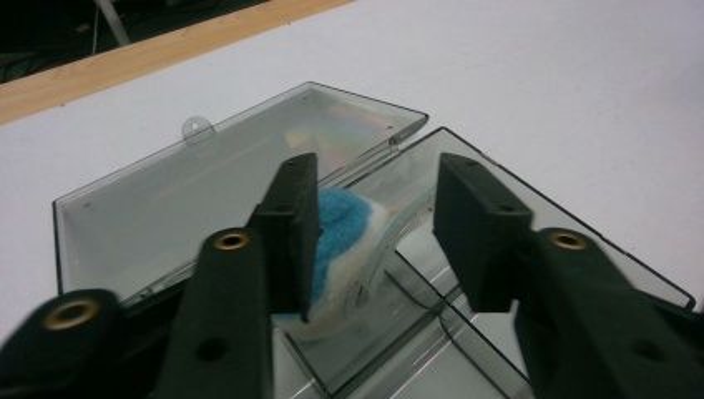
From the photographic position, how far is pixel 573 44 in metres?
0.328

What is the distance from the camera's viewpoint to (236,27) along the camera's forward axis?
382 mm

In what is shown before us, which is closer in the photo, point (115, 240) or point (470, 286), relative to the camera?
point (470, 286)

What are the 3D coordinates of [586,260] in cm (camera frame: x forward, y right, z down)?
(6.8, 4.5, 1.2)

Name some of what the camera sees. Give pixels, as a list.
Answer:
- clear plastic box [251,200]

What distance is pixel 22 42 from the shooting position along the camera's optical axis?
142.4cm

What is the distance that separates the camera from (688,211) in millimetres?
209

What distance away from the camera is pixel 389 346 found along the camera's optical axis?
149mm

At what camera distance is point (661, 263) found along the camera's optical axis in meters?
0.188

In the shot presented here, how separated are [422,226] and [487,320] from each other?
0.058 m

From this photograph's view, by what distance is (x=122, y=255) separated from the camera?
0.187m

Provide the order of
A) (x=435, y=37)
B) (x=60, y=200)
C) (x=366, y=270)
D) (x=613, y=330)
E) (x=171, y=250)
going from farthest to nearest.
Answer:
(x=435, y=37)
(x=60, y=200)
(x=171, y=250)
(x=366, y=270)
(x=613, y=330)

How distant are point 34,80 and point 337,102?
28.6 centimetres

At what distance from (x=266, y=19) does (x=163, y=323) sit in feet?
1.302

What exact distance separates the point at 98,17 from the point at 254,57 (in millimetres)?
1621

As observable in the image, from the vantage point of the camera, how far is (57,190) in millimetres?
221

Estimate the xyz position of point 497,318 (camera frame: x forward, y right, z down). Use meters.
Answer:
(0.168, 0.069, 0.056)

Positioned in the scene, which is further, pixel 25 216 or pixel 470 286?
pixel 25 216
